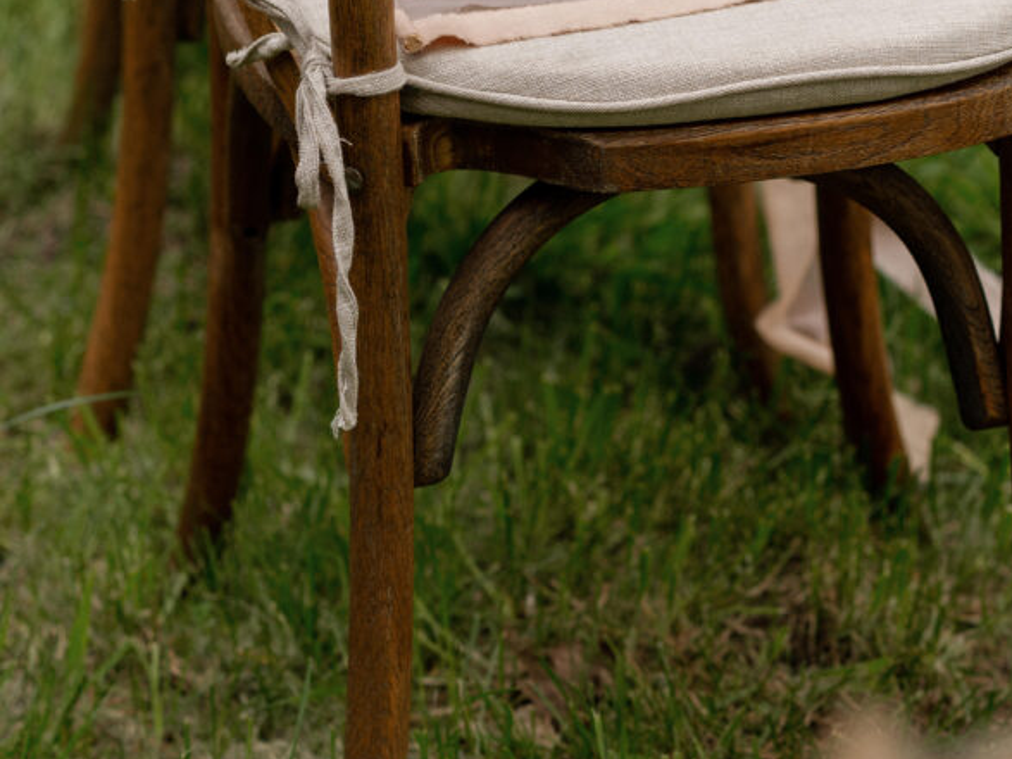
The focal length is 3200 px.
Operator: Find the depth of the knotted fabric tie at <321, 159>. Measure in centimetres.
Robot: around 159.5 centimetres
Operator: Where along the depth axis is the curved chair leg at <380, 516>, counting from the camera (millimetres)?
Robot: around 1686 millimetres
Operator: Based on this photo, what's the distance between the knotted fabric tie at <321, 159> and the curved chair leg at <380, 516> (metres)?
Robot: around 0.211 metres
